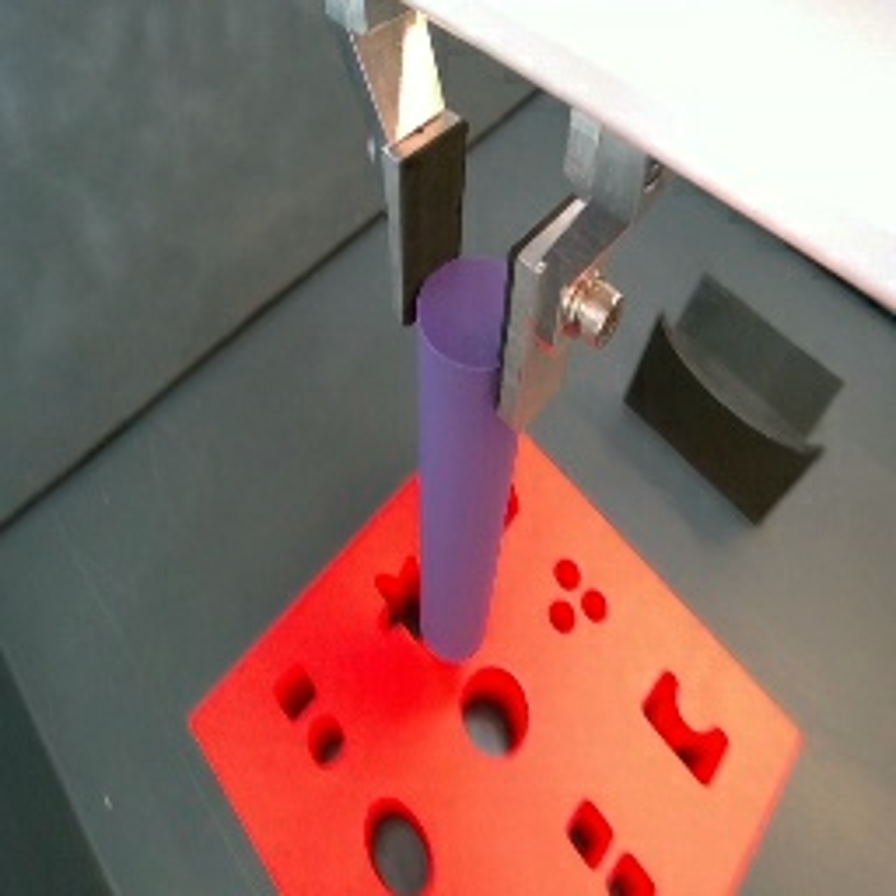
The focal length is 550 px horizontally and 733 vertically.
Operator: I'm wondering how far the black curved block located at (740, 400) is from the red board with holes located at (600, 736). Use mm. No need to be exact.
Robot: Around 259 mm.
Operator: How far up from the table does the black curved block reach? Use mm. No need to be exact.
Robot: Its top is 62 mm up.
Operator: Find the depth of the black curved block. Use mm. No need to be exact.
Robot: Somewhere near 433 mm.
